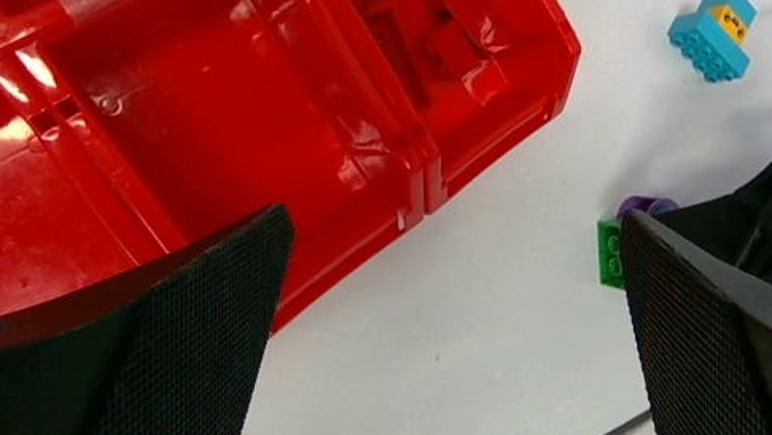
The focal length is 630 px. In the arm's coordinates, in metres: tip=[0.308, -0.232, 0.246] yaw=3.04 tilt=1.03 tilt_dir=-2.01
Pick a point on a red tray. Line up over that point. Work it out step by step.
Red tray: pixel (519, 83)
Where the gripper would land: (269, 194)
Gap right in the picture ≈ 0.156 m
Gap up in the picture ≈ 0.074 m
Picture right, in the arm's axes = (cos(yaw), sin(yaw)) = (cos(3.04), sin(3.04)) = (-0.995, 0.101)
Picture up, in the arm's axes = (-sin(yaw), cos(yaw)) = (-0.101, -0.995)
Move = gap right × picture right + gap up × picture up = 0.156 × (-0.995, 0.101) + 0.074 × (-0.101, -0.995) = (-0.163, -0.058) m
Target = tip + move = (0.308, -0.232) + (-0.163, -0.058) = (0.145, -0.290) m
Distance to move = √((-0.163)² + (-0.058)²) = 0.173 m
Lined up before the move (within 0.02 m)? 0.173 ≥ 0.02, so no
